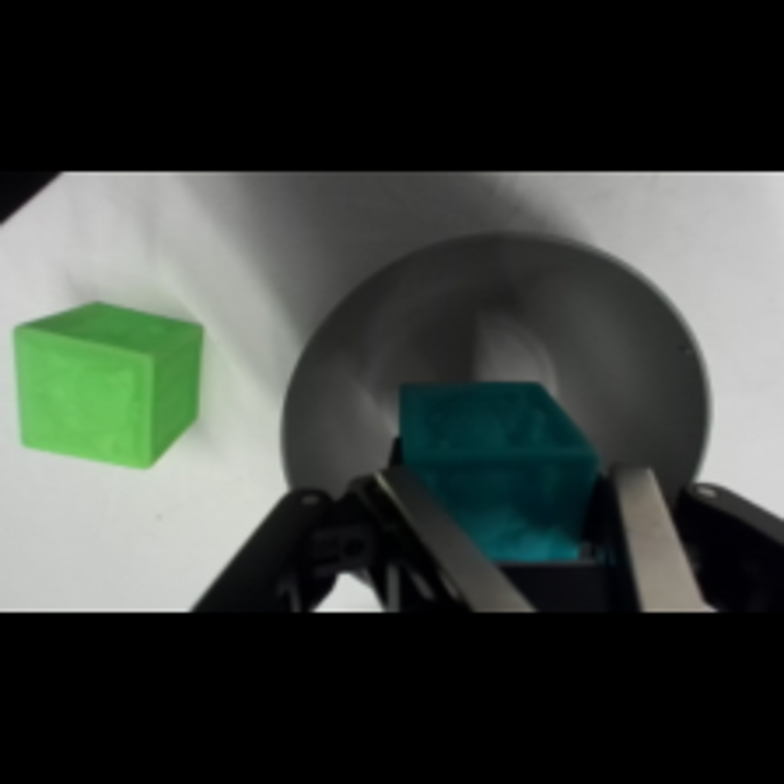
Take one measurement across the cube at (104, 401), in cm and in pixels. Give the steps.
Physical size ≈ 7.7 cm
Edges: (101, 461), (110, 304)
Size in the image = √((110 - 101)² + (461 - 304)²) = 157 px
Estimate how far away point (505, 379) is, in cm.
22.5
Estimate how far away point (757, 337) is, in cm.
21.5
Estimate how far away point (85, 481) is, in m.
0.254
